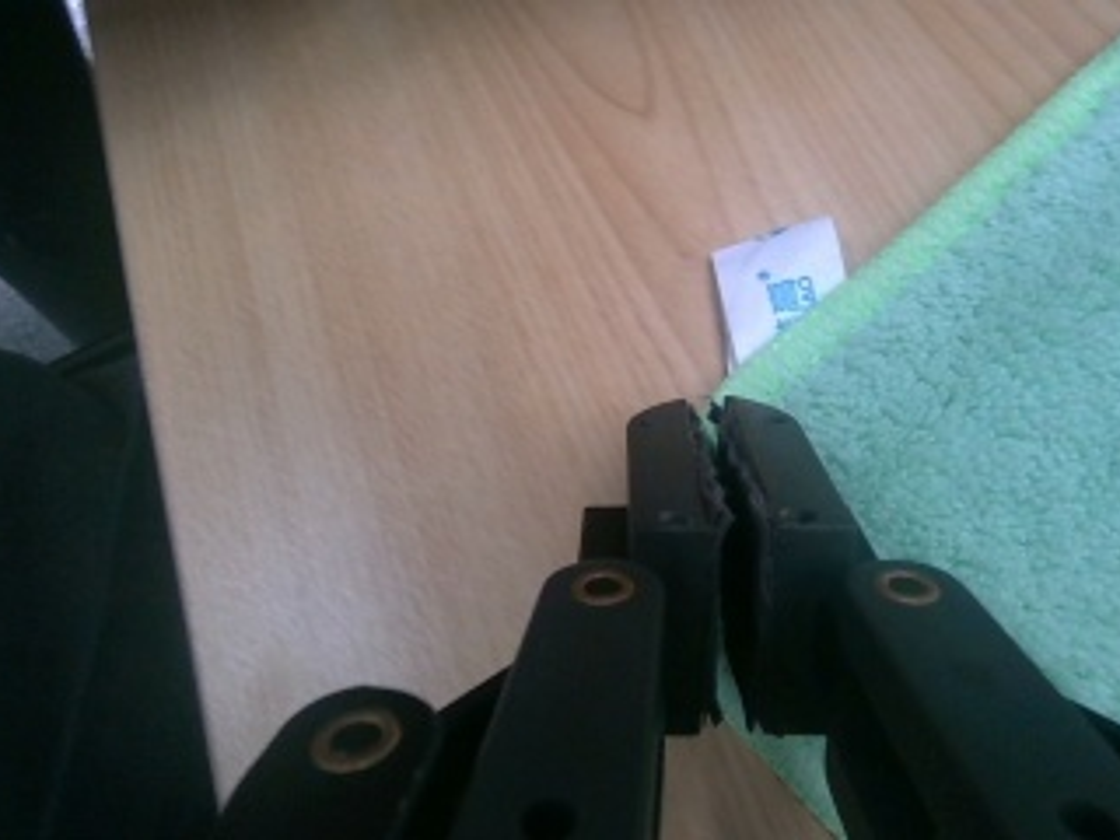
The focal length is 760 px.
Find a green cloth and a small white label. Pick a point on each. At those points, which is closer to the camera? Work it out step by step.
Green cloth: at (1079, 383), depth ~ 9.6 cm
Small white label: at (782, 271), depth ~ 12.8 cm
Compare the depths: 9.6 < 12.8
Answer: green cloth
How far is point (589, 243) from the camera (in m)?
0.134
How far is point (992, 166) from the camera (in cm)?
13.2
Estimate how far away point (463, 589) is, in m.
0.113
